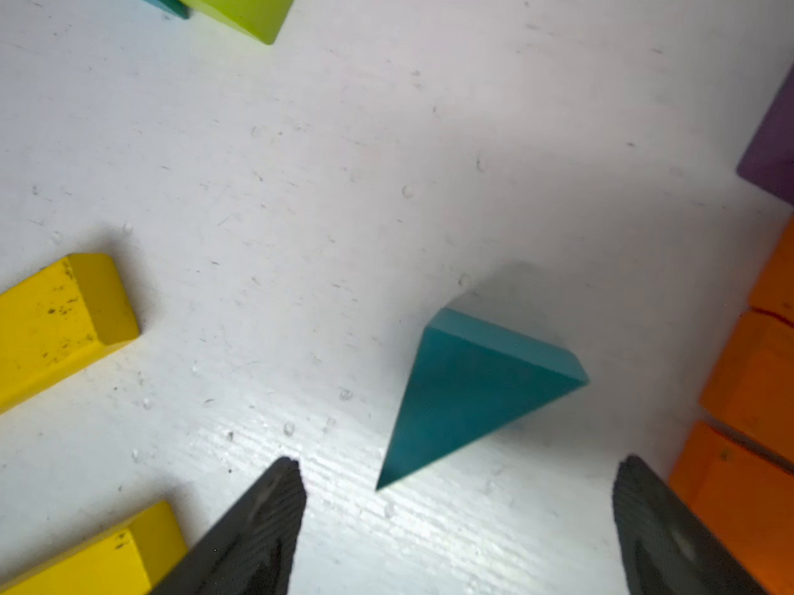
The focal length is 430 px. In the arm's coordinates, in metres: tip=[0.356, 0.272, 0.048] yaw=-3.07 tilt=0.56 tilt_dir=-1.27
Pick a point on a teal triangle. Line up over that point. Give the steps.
Teal triangle: at (489, 374)
Where the gripper would land: (464, 465)
Gap right in the picture: about 0.005 m
Gap up in the picture: about 0.021 m
Picture right, in the arm's axes = (cos(yaw), sin(yaw)) = (cos(-3.07), sin(-3.07)) = (-0.997, -0.072)
Picture up, in the arm's axes = (-sin(yaw), cos(yaw)) = (0.072, -0.997)
Move = gap right * picture right + gap up * picture up = 0.005 * (-0.997, -0.072) + 0.021 * (0.072, -0.997) = (-0.003, -0.021) m
Goal = tip + move = (0.356, 0.272) + (-0.003, -0.021) = (0.353, 0.251) m
Distance to move = sqrt((-0.003)^2 + (-0.021)^2) = 0.021 m
Lined up already (within 0.02 m)? 0.021 >= 0.02, so no
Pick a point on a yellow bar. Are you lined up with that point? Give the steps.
Yellow bar: at (59, 322)
Where the gripper would land: (464, 465)
Gap right in the picture: about -0.125 m
Gap up in the picture: about 0.028 m
Picture right, in the arm's axes = (cos(yaw), sin(yaw)) = (cos(-3.07), sin(-3.07)) = (-0.997, -0.072)
Picture up, in the arm's axes = (-sin(yaw), cos(yaw)) = (0.072, -0.997)
Move = gap right * picture right + gap up * picture up = -0.125 * (-0.997, -0.072) + 0.028 * (0.072, -0.997) = (0.127, -0.019) m
Goal = tip + move = (0.356, 0.272) + (0.127, -0.019) = (0.483, 0.253) m
Distance to move = sqrt(0.127^2 + (-0.019)^2) = 0.128 m
Lined up (within 0.02 m)? 0.128 >= 0.02, so no
